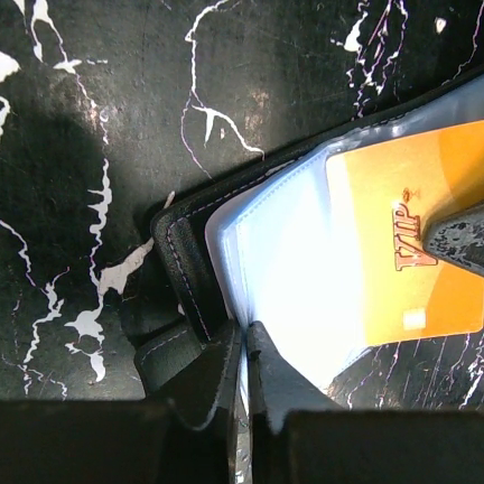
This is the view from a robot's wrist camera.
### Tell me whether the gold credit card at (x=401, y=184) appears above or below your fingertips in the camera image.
Above.

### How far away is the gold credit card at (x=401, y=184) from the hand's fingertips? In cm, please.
7.2 cm.

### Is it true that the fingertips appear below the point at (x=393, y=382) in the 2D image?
No.

